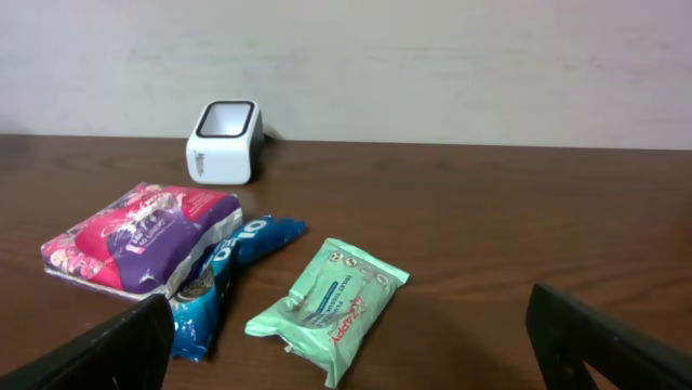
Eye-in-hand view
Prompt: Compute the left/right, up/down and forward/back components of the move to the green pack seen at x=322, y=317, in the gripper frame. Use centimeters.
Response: Left 1.5 centimeters, then down 11.8 centimeters, then forward 12.4 centimeters

